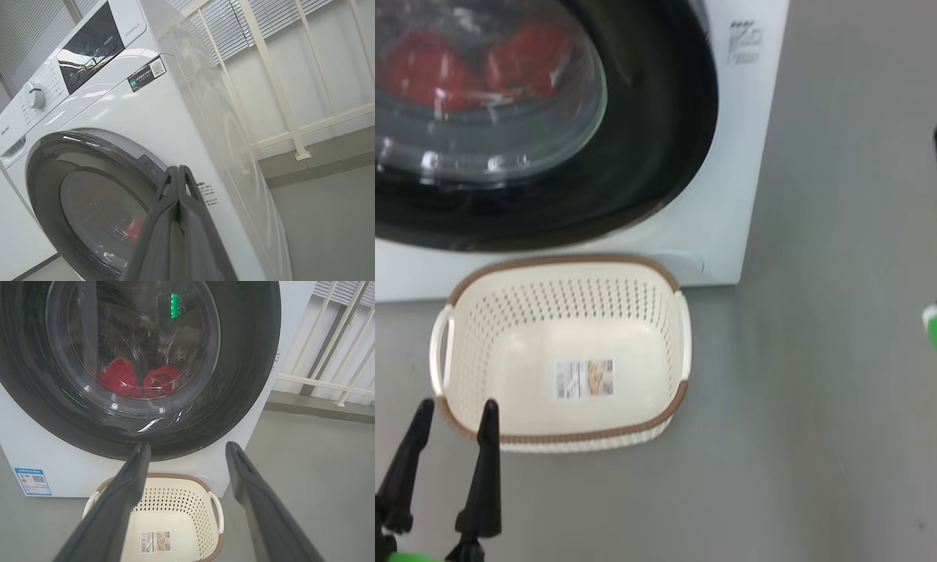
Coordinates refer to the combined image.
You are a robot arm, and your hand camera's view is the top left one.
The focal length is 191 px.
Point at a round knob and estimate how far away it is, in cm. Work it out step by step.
Position in the image: (35, 94)
Edge pixels: (34, 82), (34, 108)
Span in the image = 108 - 82 = 26 px
True span ≈ 5.1 cm
Distance from the camera = focal length × true span / span in the image = 191 × 5.1 / 26 = 37.5 cm
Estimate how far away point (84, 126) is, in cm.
34.5
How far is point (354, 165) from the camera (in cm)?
83.5
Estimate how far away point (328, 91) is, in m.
0.956
